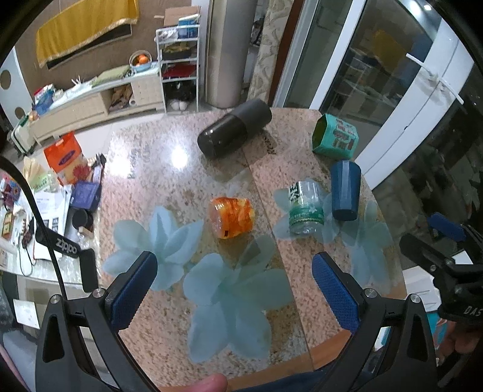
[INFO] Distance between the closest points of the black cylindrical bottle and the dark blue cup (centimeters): 17.4 cm
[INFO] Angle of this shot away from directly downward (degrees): 30°
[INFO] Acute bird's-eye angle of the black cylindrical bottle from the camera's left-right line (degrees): 48°
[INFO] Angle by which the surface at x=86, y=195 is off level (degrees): 3°
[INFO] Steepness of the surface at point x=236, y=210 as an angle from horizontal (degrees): 24°
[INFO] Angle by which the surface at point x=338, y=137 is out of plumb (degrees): 28°
